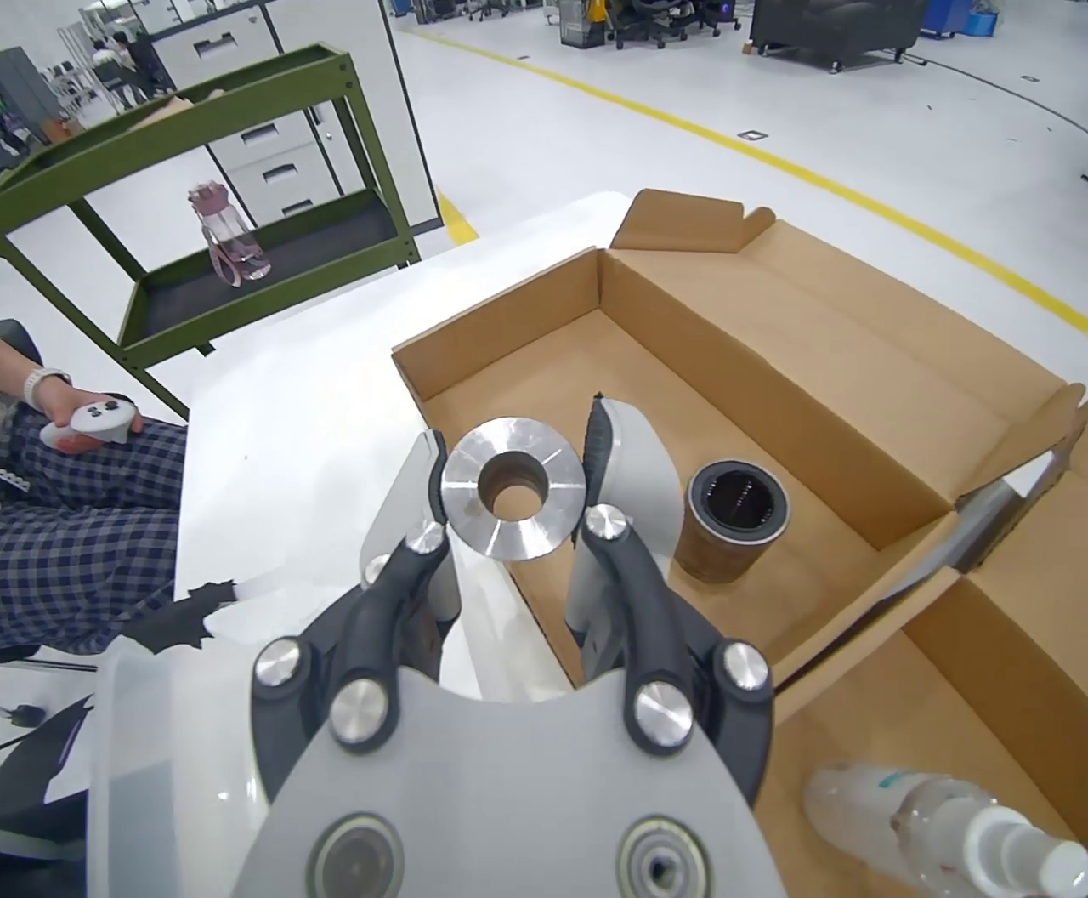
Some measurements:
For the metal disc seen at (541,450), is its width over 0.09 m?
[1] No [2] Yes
1
